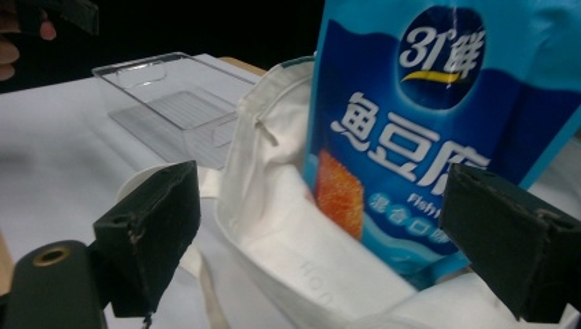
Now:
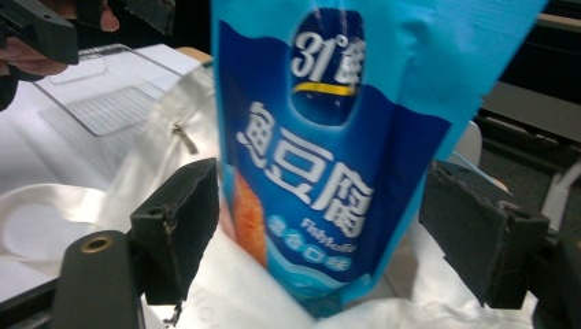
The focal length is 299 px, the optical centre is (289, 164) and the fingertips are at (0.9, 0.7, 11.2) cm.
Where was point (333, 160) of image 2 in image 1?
[440, 140]
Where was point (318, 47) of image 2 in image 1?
[432, 40]
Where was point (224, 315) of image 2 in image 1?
[332, 285]
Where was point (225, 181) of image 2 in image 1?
[305, 170]
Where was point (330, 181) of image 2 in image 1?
[437, 159]
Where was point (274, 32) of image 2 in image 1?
[386, 28]
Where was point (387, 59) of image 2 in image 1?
[514, 44]
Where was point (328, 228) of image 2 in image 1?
[436, 201]
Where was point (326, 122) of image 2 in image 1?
[435, 106]
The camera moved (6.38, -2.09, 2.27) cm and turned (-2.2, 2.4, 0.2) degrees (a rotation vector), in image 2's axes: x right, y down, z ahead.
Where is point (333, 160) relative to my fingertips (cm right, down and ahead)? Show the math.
Same point in image 1: (440, 140)
Lens distortion: small
Corrected for the turn = (440, 140) rotated by (2.2, -2.4, -0.2) degrees = (425, 128)
Parallax in x = 425 - 333 = 92 px
Pixels from centre = 425 - 289 = 136 px
Depth = (focal length · move right - pixels from centre · move ahead) / parallax = (299 · 6.38 - 136 · 2.27) / 92 = (1907.62 - 308.72) / 92 = 1598.9 / 92 = 17.4 cm
Right of the camera = (x - centre x) · depth / focal length = (333 - 289) · 17.4 / 299 = 2.6 cm
Down from the camera = (y - centre y) · depth / focal length = (160 - 164) · 17.4 / 299 = -0.2 cm
From the fingertips = (right, down, depth) - fingertips = (2.6, -0.2, 17.4) - (0.9, 0.7, 11.2) = (1.7, -0.9, 6.2) cm
Between the fingers? no
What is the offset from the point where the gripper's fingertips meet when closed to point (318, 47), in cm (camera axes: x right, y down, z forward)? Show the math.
Same point in image 1: (432, 40)
Lens distortion: small
Corrected for the turn = (432, 40) rotated by (2.2, -2.4, -0.2) degrees = (419, 28)
Parallax in x = 419 - 318 = 101 px
Pixels from centre = 419 - 289 = 130 px
Depth = (focal length · move right - pixels from centre · move ahead) / parallax = (299 · 6.38 - 130 · 2.27) / 101 = (1907.62 - 295.1) / 101 = 1612.52 / 101 = 16.0 cm
Right of the camera = (x - centre x) · depth / focal length = (318 - 289) · 16.0 / 299 = 1.6 cm
Down from the camera = (y - centre y) · depth / focal length = (47 - 164) · 16.0 / 299 = -6.3 cm
From the fingertips = (right, down, depth) - fingertips = (1.6, -6.3, 16.0) - (0.9, 0.7, 11.2) = (0.7, -7.0, 4.8) cm
Between the fingers? no
